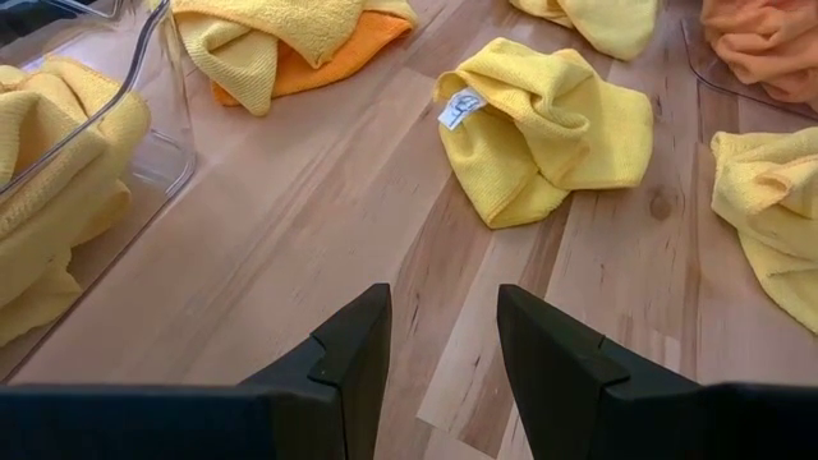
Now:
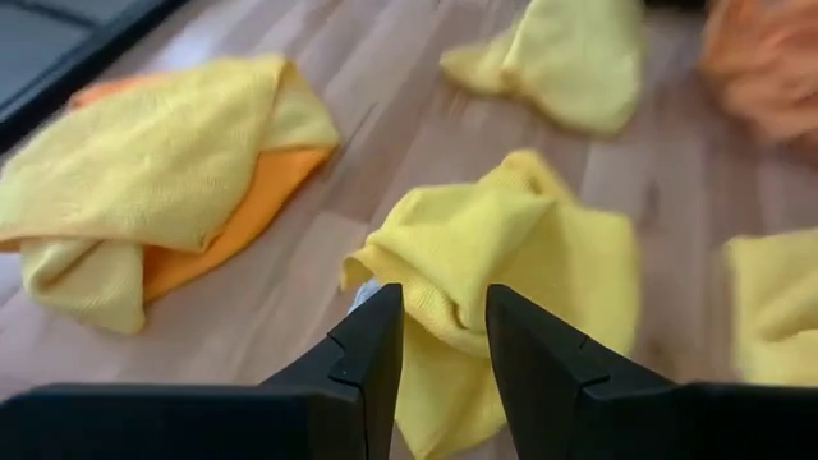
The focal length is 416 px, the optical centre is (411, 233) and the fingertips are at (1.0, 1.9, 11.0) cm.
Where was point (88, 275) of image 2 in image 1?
[238, 55]
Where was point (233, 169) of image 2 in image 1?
[347, 10]
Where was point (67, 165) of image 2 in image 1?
out of view
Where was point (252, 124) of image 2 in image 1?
out of view
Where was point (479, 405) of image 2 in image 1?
[532, 191]
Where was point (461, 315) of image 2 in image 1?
[537, 105]
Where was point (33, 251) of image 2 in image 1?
[200, 24]
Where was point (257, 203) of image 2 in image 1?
[357, 47]
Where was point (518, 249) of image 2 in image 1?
[571, 91]
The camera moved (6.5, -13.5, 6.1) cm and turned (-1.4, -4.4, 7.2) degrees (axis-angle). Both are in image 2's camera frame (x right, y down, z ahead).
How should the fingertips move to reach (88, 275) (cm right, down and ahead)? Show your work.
Match in image 1: (238, 55)
Lens distortion: small
With the camera's turn undone = (238, 55) rotated by (1.4, 4.4, -7.2) degrees = (252, 69)
Shift in y = 69 − 275 = -206 px
Pixels from centre = 69 − 233 = -164 px
Depth = (focal length × move down − pixels from centre × move ahead) ÷ shift = (416 × (-13.5) − (-164) × 6.1) ÷ (-206) = (-5616 − (-1000.4)) ÷ (-206) = -4615.6 ÷ (-206) = 22.4 cm
Right of the camera ≈ -17.7 cm
Down from the camera ≈ 2.3 cm
From the fingertips = (right, down, depth) − fingertips = (-17.7, 2.3, 22.4) − (1.0, 1.9, 11.0) = (-18.7, 0.4, 11.4) cm
Between the fingers? no
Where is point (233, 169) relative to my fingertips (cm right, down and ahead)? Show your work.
Match in image 1: (347, 10)
Lens distortion: small
With the camera's turn undone = (347, 10) rotated by (1.4, 4.4, -7.2) degrees = (351, 7)
Shift in y = 7 − 169 = -162 px
Pixels from centre = 7 − 233 = -226 px
Depth = (focal length × move down − pixels from centre × move ahead) ÷ shift = (416 × (-13.5) − (-226) × 6.1) ÷ (-162) = (-5616 − (-1378.6)) ÷ (-162) = -4237.4 ÷ (-162) = 26.2 cm
Right of the camera = (x − centre x) × depth ÷ focal length = (233 − 411) × 26.2 ÷ 416 = -11.2 cm
Down from the camera = (y − centre y) × depth ÷ focal length = (169 − 233) × 26.2 ÷ 416 = -4.0 cm
From the fingertips = (right, down, depth) − fingertips = (-11.2, -4.0, 26.2) − (1.0, 1.9, 11.0) = (-12.2, -5.9, 15.2) cm
Between the fingers? no
